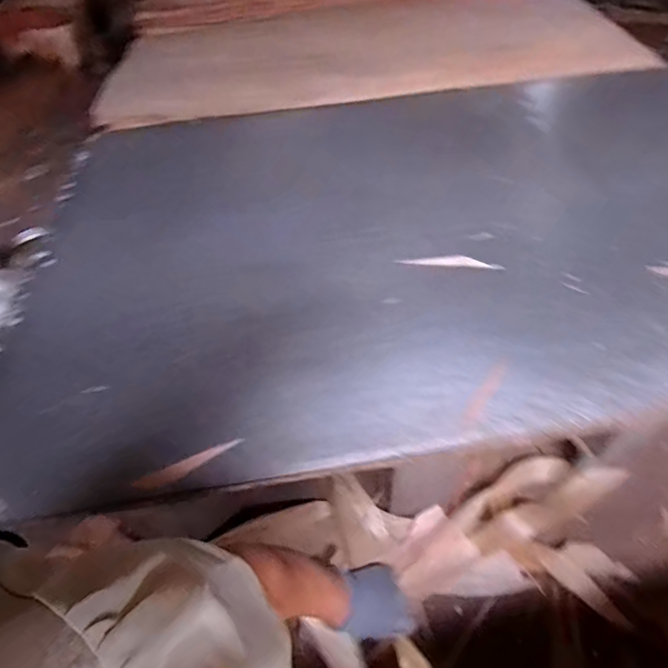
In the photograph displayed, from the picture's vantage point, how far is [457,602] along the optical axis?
124.4cm

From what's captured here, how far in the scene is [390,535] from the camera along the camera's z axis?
1.337 meters

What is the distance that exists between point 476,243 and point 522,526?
0.827 m

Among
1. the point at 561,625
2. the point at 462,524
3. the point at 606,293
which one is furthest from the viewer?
the point at 462,524

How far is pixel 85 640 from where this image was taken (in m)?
0.161

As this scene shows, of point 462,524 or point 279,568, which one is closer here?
point 279,568

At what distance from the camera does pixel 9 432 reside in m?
0.780

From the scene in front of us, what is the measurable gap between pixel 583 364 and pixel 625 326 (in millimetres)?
137

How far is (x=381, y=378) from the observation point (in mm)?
807

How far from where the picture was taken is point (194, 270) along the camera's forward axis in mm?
1042

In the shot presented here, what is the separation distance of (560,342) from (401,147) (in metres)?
0.743

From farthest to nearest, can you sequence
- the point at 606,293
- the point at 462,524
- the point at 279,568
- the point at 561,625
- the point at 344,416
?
the point at 462,524
the point at 561,625
the point at 606,293
the point at 344,416
the point at 279,568

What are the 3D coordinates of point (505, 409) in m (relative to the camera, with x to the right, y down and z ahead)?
(0.275, 0.122, 0.768)

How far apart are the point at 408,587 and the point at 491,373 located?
0.749 m

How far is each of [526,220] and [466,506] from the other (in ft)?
2.662

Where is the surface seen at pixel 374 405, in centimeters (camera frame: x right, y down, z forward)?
(6.6, 11.5, 77.0)

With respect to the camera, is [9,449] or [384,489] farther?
[384,489]

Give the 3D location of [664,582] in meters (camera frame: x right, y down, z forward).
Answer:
(0.880, 0.661, 1.273)

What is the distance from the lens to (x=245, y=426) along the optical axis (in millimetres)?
752

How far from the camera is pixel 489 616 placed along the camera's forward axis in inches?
48.21

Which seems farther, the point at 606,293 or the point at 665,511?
the point at 665,511

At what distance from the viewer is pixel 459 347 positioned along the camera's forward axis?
86.3cm

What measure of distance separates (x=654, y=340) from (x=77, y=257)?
116.9cm
